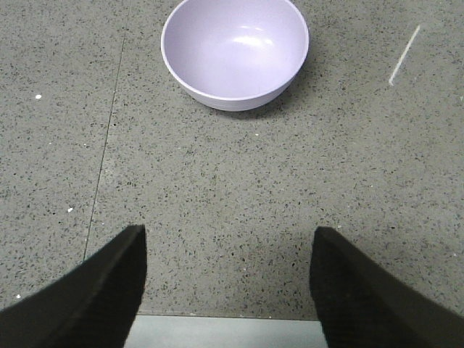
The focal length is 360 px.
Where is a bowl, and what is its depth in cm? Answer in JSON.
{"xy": [234, 54], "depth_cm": 37.5}
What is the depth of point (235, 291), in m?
0.295
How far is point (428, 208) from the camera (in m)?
0.316
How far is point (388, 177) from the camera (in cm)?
32.9
